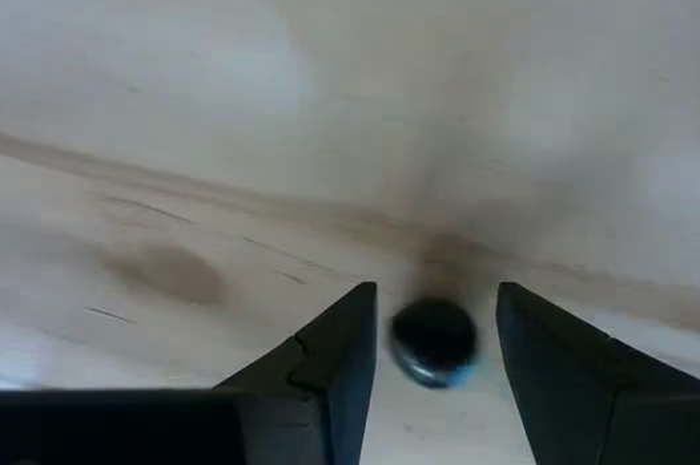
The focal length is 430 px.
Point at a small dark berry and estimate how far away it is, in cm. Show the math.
Location: (434, 339)
Edges: (433, 298), (433, 388)
Size in the image = 388 − 298 = 90 px
Physical size ≈ 2.5 cm
Depth = focal length × physical size / size in the image = 430 × 2.5 / 90 = 11.9 cm
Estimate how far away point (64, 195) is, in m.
0.124
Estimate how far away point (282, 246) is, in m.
0.124
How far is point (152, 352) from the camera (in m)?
0.138
